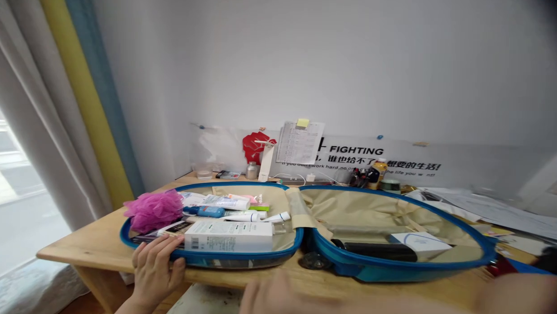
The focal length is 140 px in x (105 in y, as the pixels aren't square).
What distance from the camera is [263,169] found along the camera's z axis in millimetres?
805

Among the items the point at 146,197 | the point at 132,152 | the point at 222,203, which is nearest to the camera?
the point at 146,197

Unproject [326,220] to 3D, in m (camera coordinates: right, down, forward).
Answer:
(0.167, 0.297, 0.511)

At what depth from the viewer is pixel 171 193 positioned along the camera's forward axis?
0.362 m

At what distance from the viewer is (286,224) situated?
1.173ft

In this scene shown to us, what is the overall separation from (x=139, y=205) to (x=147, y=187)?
24.73 inches

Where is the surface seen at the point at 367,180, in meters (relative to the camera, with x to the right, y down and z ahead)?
(0.481, 0.168, 0.817)

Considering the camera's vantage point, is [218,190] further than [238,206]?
Yes

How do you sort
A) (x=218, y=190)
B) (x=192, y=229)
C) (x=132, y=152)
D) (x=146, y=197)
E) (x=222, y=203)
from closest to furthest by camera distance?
1. (x=192, y=229)
2. (x=146, y=197)
3. (x=222, y=203)
4. (x=218, y=190)
5. (x=132, y=152)

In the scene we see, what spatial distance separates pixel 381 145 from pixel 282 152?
1.792 ft

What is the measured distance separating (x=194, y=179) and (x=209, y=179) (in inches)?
3.12

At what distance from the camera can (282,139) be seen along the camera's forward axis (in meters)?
0.785

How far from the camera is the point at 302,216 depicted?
0.348 metres

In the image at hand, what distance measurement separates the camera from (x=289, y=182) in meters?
0.813

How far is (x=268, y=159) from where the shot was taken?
2.613ft

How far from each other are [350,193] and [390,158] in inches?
18.11

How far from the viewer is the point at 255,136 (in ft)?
2.575

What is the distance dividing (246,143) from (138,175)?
0.627 metres

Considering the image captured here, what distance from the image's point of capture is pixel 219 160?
0.917 meters

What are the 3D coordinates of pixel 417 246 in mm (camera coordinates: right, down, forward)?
(342, 295, 375)

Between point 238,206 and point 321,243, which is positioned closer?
point 321,243

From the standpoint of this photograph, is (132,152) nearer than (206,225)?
No

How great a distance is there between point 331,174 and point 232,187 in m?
0.609
